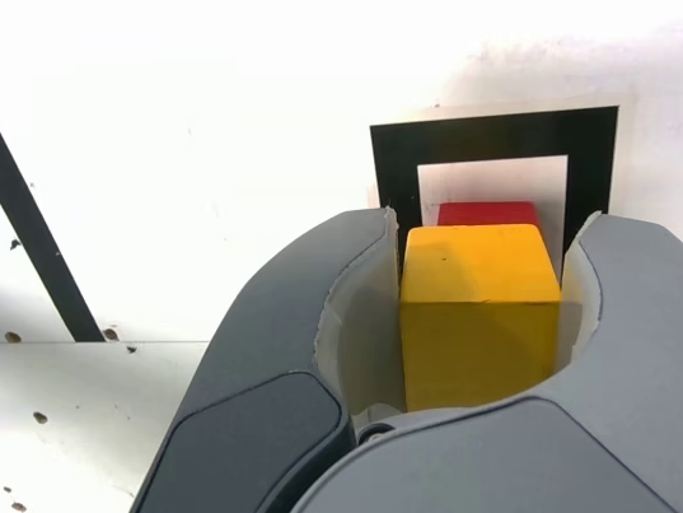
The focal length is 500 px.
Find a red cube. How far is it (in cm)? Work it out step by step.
Pixel: (487, 213)
Opposite edges: (439, 213), (537, 213)
Apparent size = 537 - 439 = 98 px
Physical size: about 4.0 cm
Depth = focal length * physical size / apparent size = 500 * 4.0 / 98 = 20.4 cm
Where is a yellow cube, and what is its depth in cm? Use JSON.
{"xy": [480, 316], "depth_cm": 12.1}
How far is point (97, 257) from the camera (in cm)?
25.3
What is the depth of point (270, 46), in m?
0.193
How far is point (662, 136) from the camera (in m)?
0.192
